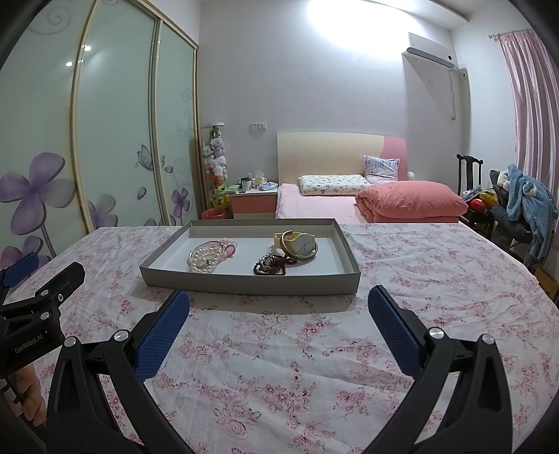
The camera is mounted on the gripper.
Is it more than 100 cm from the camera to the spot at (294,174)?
yes
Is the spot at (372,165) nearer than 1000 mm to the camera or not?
no
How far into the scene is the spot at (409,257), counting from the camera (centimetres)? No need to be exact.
34 cm
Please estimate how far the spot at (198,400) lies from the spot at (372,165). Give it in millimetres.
2329 mm
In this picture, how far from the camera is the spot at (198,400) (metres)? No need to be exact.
0.14 m
